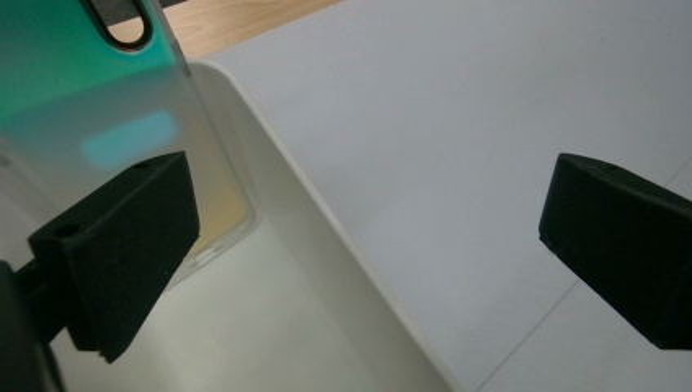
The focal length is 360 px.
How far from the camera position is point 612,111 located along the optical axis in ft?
0.991

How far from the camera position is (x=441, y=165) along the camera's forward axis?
0.256m

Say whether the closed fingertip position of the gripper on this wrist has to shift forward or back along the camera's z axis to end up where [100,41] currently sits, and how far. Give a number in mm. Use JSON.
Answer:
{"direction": "forward", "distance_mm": 21}

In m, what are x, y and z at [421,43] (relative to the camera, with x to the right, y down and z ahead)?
(0.068, -0.137, 0.316)

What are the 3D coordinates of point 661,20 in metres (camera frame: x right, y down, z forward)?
(0.335, -0.187, 0.374)

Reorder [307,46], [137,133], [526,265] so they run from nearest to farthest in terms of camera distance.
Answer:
[137,133] < [526,265] < [307,46]

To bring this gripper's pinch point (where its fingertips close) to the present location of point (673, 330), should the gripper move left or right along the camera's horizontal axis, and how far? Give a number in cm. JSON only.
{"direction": "right", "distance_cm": 5.4}

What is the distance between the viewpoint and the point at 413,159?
256 millimetres

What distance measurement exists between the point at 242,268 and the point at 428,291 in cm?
11.0

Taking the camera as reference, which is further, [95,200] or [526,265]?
[526,265]

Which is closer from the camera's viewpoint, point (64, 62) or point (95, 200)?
point (95, 200)

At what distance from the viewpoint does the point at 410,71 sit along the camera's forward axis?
0.980 ft

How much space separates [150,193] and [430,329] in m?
0.174

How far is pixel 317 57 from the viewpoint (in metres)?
0.293

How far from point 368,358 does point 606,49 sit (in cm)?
36.7

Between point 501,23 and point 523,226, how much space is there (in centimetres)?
21.7

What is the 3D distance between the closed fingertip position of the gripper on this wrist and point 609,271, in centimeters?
6.4

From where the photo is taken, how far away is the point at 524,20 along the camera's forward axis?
0.349 metres

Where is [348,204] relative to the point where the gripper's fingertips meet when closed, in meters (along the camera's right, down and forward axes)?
(-0.003, 0.010, 0.126)

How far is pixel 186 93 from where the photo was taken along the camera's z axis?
158mm

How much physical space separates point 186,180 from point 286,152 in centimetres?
5.6

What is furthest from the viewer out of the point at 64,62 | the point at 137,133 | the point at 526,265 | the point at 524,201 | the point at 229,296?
the point at 524,201

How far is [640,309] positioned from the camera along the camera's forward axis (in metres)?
0.068

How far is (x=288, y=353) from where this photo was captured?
18.5cm

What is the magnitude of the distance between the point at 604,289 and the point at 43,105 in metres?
0.185

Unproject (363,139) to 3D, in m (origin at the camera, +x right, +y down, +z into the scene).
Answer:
(0.012, -0.041, 0.260)

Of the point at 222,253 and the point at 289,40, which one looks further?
the point at 289,40
